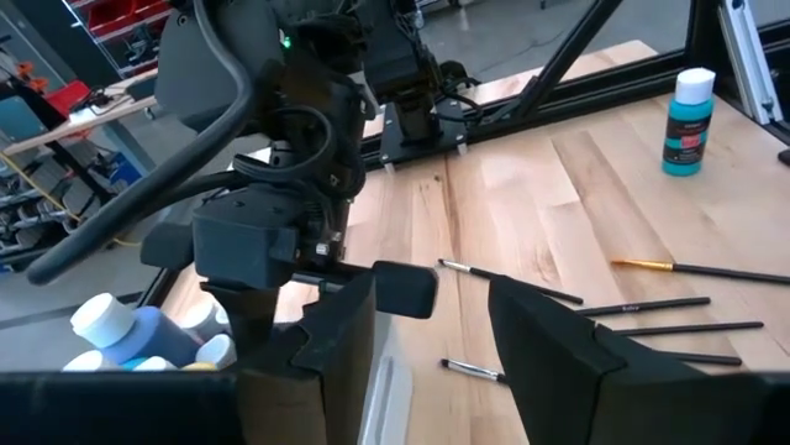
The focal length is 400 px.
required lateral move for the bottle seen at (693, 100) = right
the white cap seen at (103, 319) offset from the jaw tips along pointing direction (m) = 0.077
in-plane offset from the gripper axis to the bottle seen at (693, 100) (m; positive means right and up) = [0.249, 0.040]
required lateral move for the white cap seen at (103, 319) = left
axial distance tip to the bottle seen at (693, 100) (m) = 0.270
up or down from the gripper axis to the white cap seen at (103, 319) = down
